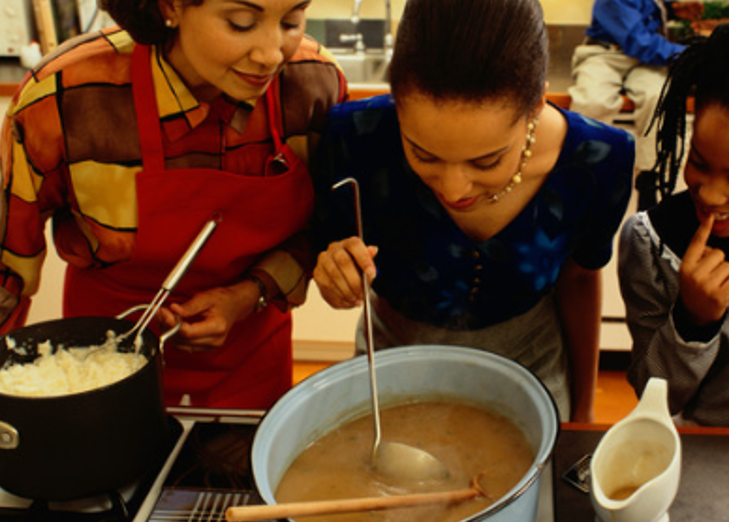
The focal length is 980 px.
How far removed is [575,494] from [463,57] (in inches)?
19.2

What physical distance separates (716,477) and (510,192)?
1.43 feet

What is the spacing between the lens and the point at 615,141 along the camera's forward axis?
1.24 metres

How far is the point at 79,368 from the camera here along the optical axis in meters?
1.11

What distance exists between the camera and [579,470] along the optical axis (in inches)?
43.1

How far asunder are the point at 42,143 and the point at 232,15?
1.00ft

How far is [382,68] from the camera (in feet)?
10.7

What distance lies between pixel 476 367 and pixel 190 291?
498 millimetres

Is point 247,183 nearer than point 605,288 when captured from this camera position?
Yes

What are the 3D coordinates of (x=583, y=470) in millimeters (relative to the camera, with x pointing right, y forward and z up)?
(247, 1094, -236)

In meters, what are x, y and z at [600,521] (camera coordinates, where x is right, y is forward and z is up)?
(0.24, 0.99, -0.27)

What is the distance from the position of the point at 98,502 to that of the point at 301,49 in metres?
0.66

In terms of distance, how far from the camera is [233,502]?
1.06 m

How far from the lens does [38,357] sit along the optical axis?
3.69ft

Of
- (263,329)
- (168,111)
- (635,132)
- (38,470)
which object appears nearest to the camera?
(38,470)

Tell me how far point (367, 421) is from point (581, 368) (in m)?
0.48

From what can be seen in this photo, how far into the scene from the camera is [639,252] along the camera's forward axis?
135cm

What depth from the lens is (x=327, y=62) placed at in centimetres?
138

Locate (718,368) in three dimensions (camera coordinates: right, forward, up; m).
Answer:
(0.50, 1.35, -0.15)

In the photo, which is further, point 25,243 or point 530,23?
point 25,243

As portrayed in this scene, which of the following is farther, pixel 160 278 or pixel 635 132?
pixel 635 132

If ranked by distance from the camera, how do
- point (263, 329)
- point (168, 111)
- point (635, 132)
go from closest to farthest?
point (168, 111) → point (263, 329) → point (635, 132)

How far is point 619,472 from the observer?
3.33 ft
